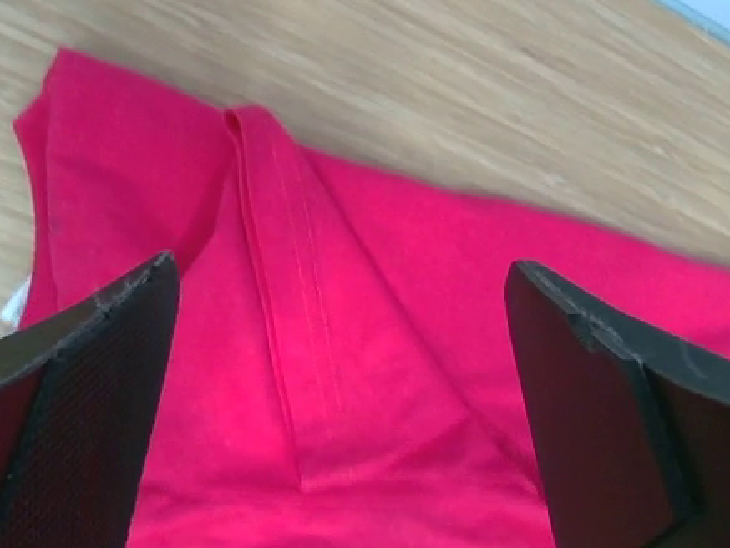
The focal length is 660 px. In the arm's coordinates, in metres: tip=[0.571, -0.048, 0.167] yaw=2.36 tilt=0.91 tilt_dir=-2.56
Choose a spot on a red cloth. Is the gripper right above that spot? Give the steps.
Red cloth: pixel (339, 438)
Going straight down, the gripper lands at: (271, 237)
Offset right in the picture ≈ 0.028 m
Offset up in the picture ≈ -0.085 m
Picture right, in the arm's axes = (cos(yaw), sin(yaw)) = (cos(2.36), sin(2.36)) = (-0.710, 0.704)
Picture up, in the arm's axes = (-sin(yaw), cos(yaw)) = (-0.704, -0.710)
Move = offset right × picture right + offset up × picture up = 0.028 × (-0.710, 0.704) + (-0.085) × (-0.704, -0.710) = (0.040, 0.080) m
New position = tip + move = (0.571, -0.048) + (0.040, 0.080) = (0.611, 0.032) m
Distance to move = √(0.040² + 0.080²) = 0.089 m
Lined up (within 0.02 m)? 0.089 ≥ 0.02, so no
